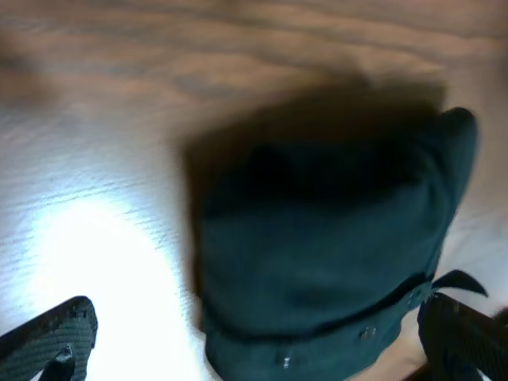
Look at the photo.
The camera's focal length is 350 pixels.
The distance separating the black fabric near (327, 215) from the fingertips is 7.6cm.
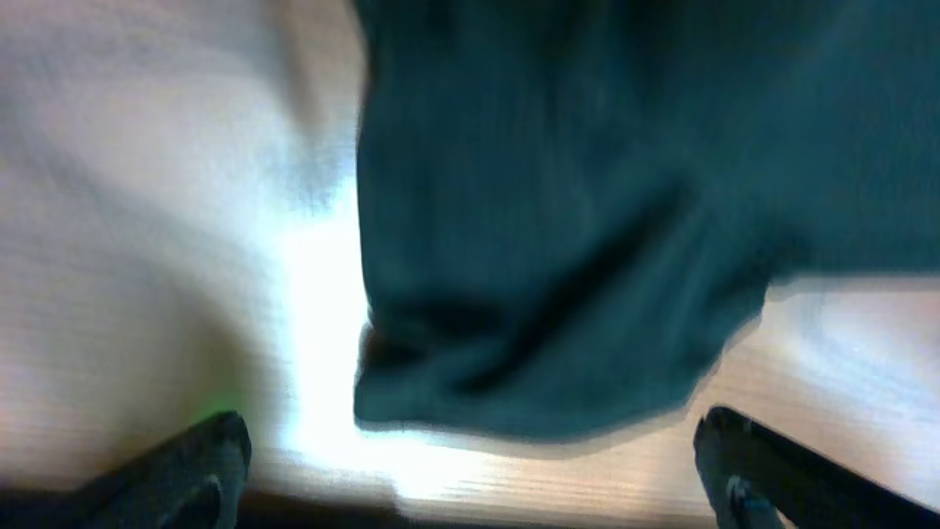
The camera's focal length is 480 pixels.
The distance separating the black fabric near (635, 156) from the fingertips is 10.9cm.
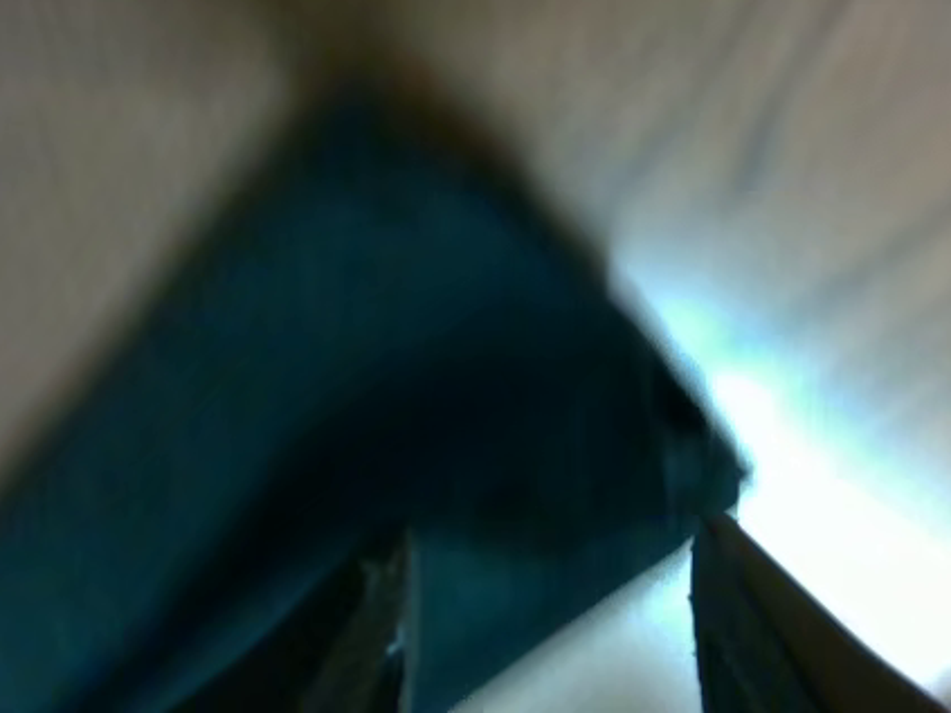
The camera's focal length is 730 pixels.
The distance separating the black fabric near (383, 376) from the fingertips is 9.3cm.
